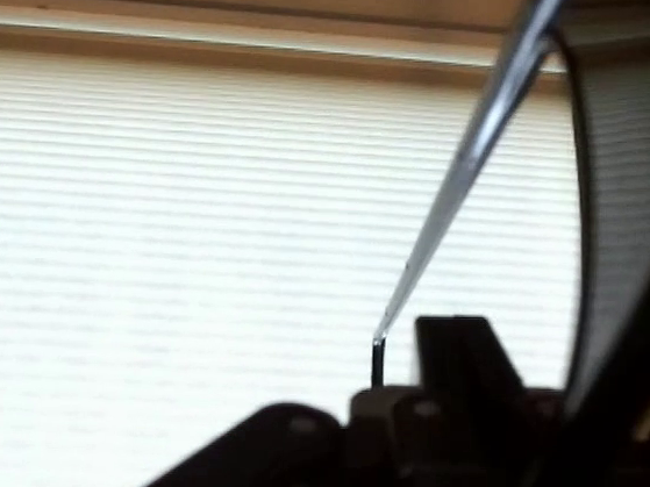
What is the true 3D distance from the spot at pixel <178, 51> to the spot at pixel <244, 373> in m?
approx. 0.460 metres
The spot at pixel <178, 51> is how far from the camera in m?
approx. 1.202 metres
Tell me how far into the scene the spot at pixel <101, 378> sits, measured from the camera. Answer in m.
approx. 1.110 metres
